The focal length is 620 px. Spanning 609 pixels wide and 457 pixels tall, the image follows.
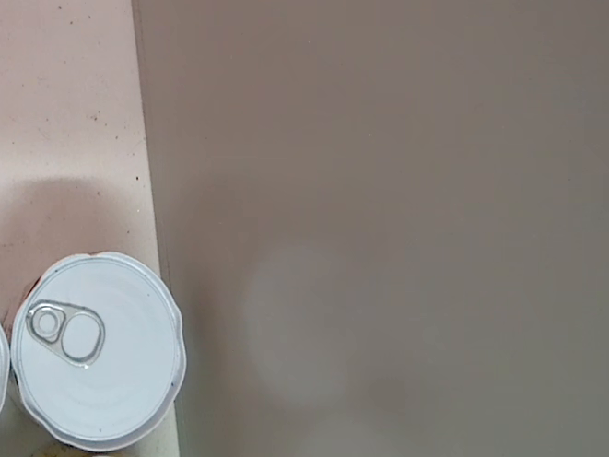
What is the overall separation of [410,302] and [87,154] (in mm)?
203

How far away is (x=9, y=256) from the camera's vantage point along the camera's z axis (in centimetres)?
28.5

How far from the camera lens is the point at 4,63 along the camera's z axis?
0.983ft

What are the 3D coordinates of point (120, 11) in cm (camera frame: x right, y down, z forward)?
(-10.6, -11.9, 34.3)

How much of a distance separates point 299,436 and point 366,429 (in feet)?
0.12

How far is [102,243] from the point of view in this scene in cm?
31.4

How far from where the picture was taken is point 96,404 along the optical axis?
24.2cm

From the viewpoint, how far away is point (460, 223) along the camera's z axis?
0.550 feet

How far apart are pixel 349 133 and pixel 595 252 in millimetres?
76

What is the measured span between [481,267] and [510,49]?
4.7 centimetres

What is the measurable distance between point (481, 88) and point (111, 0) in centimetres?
25.3

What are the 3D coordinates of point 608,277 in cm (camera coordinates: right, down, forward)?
(5.4, 0.8, 14.1)

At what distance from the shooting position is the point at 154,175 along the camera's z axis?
33.0 cm

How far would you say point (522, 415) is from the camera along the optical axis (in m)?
0.16

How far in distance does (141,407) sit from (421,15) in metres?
0.17

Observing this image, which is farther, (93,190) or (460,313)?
(93,190)

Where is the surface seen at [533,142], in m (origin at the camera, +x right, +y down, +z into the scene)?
(0.045, -0.018, 0.150)

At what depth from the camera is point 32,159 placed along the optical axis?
30.0cm

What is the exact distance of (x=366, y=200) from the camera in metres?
0.20
